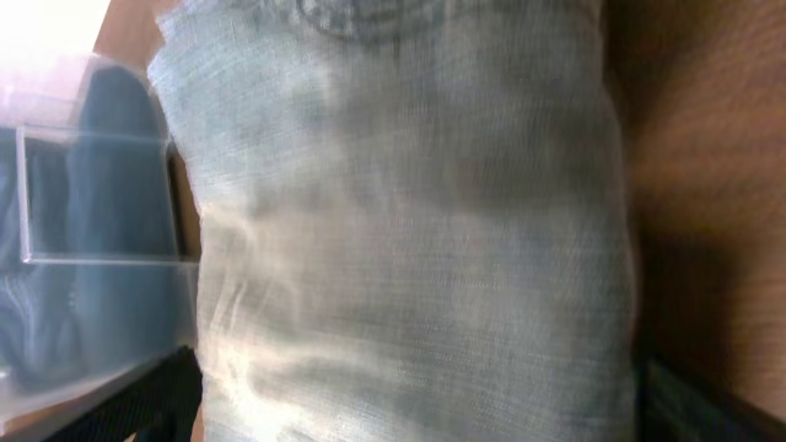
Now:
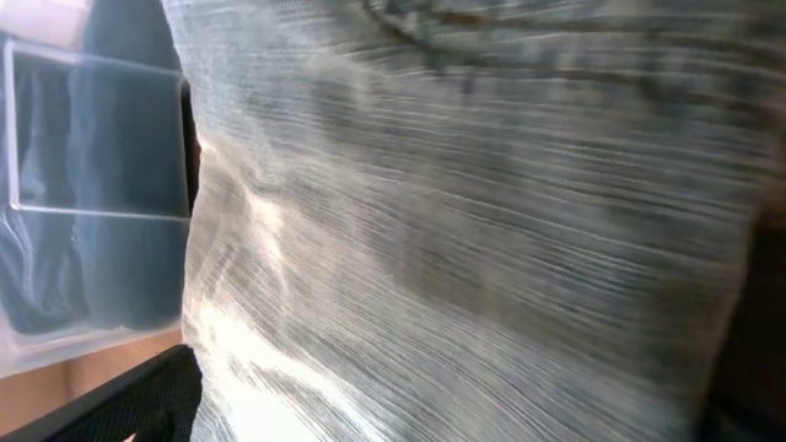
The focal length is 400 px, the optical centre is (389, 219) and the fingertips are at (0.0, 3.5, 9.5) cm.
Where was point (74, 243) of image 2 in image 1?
[72, 307]
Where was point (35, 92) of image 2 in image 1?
[35, 174]
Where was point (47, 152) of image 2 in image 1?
[47, 223]
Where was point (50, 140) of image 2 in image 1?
[51, 213]
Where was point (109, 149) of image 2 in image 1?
[106, 211]
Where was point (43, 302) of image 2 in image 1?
[44, 366]
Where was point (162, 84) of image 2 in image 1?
[150, 151]
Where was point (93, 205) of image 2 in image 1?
[95, 259]
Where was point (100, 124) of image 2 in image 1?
[97, 190]
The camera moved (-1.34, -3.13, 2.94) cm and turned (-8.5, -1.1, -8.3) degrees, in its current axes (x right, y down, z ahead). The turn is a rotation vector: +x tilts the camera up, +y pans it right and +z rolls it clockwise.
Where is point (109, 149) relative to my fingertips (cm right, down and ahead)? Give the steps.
In image 1: (106, 211)
Lens distortion: small
Without the rotation = (106, 211) rotated by (8.5, 1.1, 8.3) degrees = (120, 111)
Disparity in y = 111 - 149 = -38 px
Pixels from centre = 111 - 219 = -108 px
Depth = (focal length * move down - pixels from centre * move ahead) / disparity = (400 * (-3.13) - (-108) * 2.94) / (-38) = (-1252 - (-317.52)) / (-38) = -934.48 / (-38) = 24.6 cm
Right of the camera ~ -17.4 cm
Down from the camera ~ -4.4 cm
From the fingertips = (right, down, depth) - fingertips = (-17.4, -4.4, 24.6) - (0.0, 3.5, 9.5) = (-17.4, -7.9, 15.1) cm
Would the fingertips close on that exact spot? no
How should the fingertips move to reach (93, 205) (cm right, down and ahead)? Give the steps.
In image 1: (95, 259)
Lens distortion: small
Without the rotation = (95, 259) rotated by (8.5, 1.1, 8.3) degrees = (107, 158)
Disparity in y = 158 - 205 = -47 px
Pixels from centre = 158 - 219 = -61 px
Depth = (focal length * move down - pixels from centre * move ahead) / disparity = (400 * (-3.13) - (-61) * 2.94) / (-47) = (-1252 - (-179.34)) / (-47) = -1072.66 / (-47) = 22.8 cm
Right of the camera ~ -17.1 cm
Down from the camera ~ -0.8 cm
From the fingertips = (right, down, depth) - fingertips = (-17.1, -0.8, 22.8) - (0.0, 3.5, 9.5) = (-17.1, -4.3, 13.3) cm
Would the fingertips close on that exact spot? no
